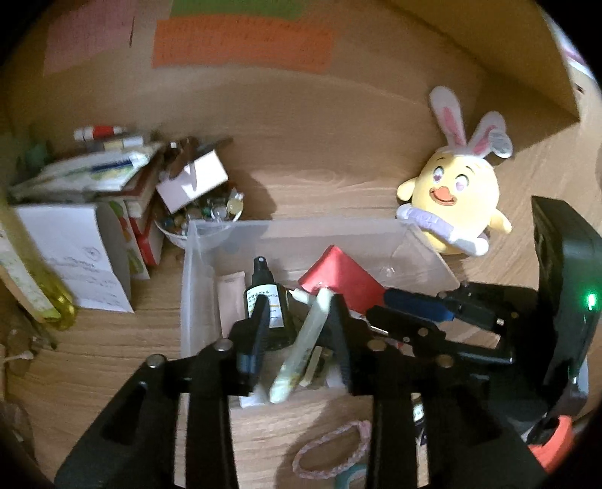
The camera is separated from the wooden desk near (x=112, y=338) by 0.162 metres.
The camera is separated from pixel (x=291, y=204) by 0.357 metres.
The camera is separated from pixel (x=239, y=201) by 0.259 metres.
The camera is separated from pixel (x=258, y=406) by 0.158 metres.
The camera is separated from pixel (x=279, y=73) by 0.216 metres.
